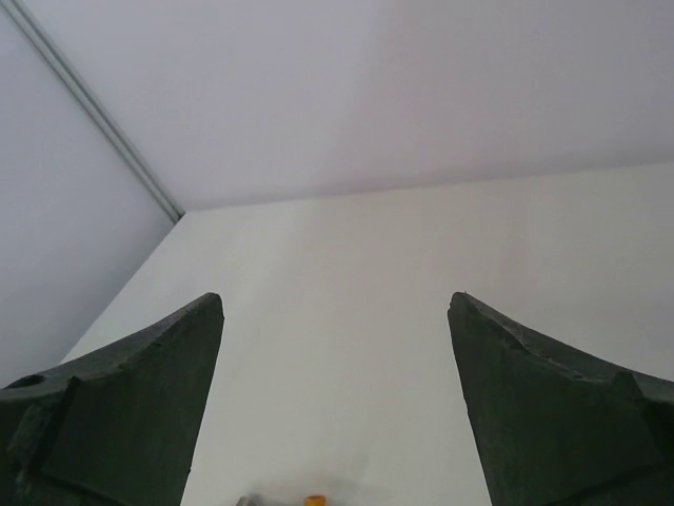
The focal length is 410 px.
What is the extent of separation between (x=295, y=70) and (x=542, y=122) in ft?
1.322

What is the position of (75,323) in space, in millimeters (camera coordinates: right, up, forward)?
(-556, -147, 855)

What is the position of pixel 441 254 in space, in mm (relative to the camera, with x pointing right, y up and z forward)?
(149, -3, 607)

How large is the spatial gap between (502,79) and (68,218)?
86.2 cm

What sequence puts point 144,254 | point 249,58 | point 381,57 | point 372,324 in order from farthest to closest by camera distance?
point 144,254, point 249,58, point 381,57, point 372,324

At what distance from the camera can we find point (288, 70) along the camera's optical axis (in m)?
0.690

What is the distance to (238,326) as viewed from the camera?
65.6 cm

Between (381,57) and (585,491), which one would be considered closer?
(585,491)

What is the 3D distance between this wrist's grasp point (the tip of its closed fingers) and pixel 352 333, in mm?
422

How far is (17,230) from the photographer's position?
76.9 centimetres

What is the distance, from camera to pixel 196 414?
0.121m

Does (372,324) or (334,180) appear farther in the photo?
(334,180)

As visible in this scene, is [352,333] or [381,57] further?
[381,57]

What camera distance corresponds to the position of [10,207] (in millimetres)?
759

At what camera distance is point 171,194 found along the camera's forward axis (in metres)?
1.034

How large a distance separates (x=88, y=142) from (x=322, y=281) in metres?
0.640

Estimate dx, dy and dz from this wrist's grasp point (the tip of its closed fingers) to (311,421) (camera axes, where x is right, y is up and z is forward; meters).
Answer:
(-0.033, -0.183, 0.338)

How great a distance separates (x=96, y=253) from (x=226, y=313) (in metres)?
0.420

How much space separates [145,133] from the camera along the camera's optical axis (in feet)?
2.973

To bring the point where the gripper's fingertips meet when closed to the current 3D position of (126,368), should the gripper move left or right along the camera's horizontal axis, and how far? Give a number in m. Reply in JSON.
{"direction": "left", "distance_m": 0.041}

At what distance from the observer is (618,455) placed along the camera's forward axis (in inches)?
2.43

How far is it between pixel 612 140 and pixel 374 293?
421mm

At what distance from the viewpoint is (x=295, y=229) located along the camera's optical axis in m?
0.797

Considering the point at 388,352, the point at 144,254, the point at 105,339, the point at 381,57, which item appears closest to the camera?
the point at 388,352

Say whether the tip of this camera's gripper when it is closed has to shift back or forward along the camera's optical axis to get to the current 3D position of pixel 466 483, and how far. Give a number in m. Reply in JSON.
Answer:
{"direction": "forward", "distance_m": 0.233}

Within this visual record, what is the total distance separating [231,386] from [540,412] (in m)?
0.545

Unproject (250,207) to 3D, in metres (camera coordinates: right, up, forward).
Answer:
(-0.204, 0.103, 0.929)
